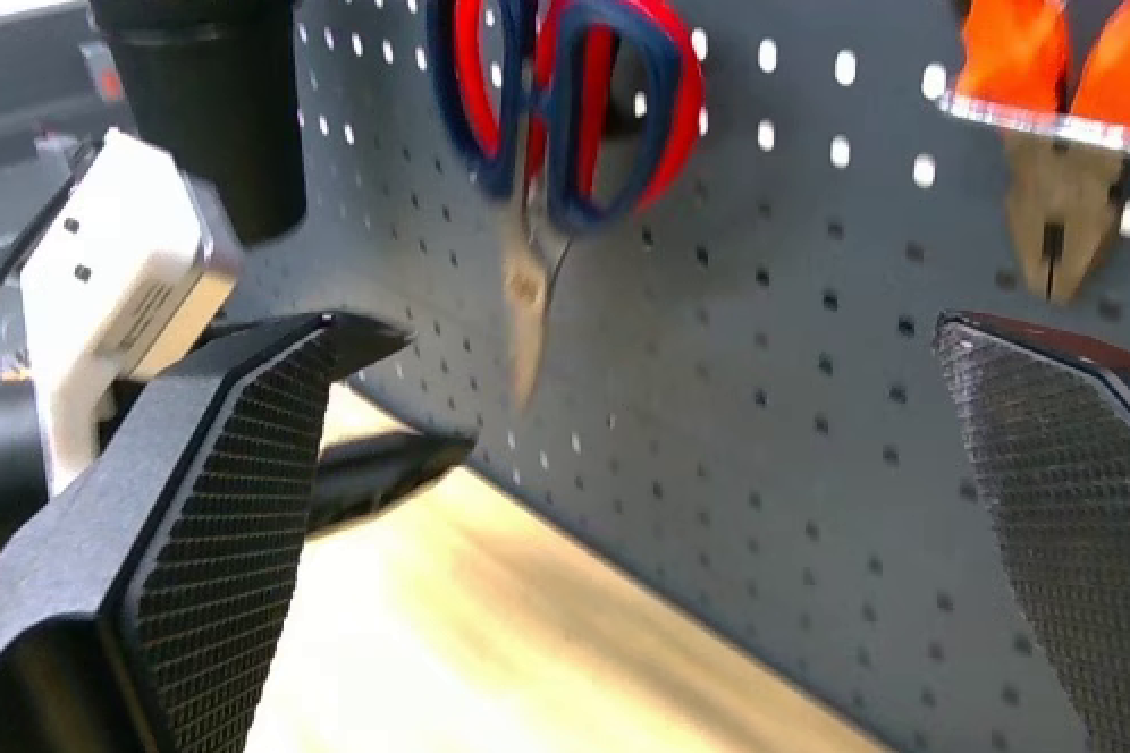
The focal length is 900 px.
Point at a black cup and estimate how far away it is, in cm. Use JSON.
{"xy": [200, 48], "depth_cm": 31.2}
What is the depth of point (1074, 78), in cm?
17.6
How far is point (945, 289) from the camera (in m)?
0.224
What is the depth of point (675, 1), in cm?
24.4
